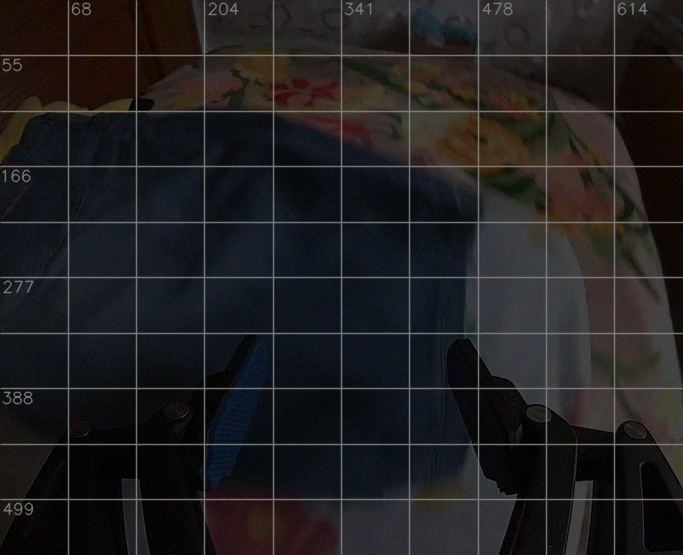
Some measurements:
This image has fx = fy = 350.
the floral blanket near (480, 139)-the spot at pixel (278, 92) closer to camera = floral blanket near (480, 139)
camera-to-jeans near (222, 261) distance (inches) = 7
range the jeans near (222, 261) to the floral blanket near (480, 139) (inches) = 29
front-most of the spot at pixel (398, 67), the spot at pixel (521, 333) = spot at pixel (521, 333)
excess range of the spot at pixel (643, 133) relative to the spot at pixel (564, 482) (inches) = 40
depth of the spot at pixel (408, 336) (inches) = 7
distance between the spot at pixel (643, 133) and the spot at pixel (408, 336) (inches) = 69
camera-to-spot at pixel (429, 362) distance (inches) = 7
